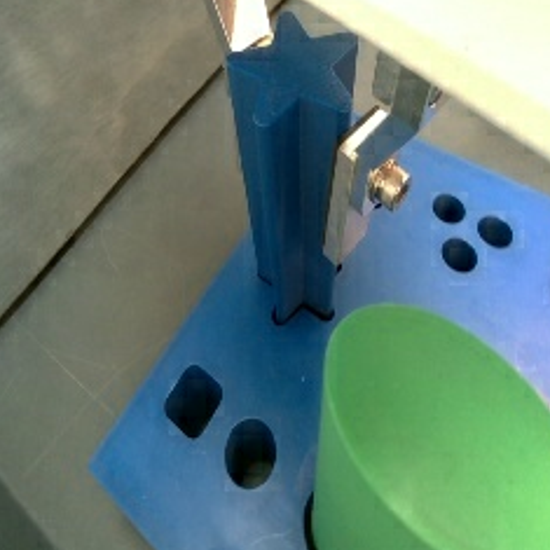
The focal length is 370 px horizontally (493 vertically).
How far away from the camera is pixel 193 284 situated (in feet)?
0.866

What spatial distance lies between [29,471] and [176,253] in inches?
5.37

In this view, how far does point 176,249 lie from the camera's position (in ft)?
0.918

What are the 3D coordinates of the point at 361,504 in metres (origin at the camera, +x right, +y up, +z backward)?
(0.015, -0.029, -0.063)

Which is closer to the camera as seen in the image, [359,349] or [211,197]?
[359,349]

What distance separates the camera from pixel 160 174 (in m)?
0.320

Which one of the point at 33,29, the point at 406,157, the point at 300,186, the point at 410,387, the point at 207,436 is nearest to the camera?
the point at 410,387

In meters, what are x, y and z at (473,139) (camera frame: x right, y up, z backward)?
(0.173, 0.089, -0.316)

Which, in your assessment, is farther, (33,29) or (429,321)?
(33,29)

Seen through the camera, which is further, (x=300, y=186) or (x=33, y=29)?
(x=33, y=29)

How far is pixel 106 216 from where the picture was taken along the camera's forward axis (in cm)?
30.1

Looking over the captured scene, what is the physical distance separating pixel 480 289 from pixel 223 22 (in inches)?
6.16

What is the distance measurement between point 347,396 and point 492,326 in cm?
14.9

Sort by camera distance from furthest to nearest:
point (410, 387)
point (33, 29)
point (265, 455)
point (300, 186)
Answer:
point (33, 29)
point (265, 455)
point (300, 186)
point (410, 387)

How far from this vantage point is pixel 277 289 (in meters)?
0.172

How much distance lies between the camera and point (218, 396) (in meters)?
0.184

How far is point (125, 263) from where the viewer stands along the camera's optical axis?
0.277 m

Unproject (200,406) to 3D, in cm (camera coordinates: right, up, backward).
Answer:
(-4.1, -5.3, -19.9)

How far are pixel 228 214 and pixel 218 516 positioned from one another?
182mm

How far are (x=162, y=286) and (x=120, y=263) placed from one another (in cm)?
4.0

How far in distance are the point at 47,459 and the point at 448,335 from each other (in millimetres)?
232

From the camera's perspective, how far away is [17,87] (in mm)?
269

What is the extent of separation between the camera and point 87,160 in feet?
0.974
